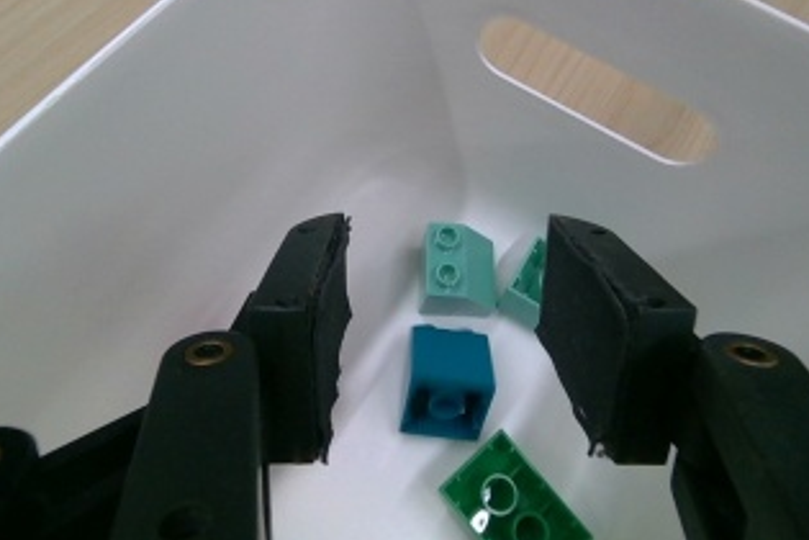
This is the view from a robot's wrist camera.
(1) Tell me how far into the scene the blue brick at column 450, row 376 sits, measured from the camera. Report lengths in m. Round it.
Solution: 0.21 meters
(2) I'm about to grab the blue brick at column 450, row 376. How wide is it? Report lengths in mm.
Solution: 32 millimeters
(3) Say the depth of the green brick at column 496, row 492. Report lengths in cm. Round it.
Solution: 20 centimeters
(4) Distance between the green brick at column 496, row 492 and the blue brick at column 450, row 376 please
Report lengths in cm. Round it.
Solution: 4 centimeters
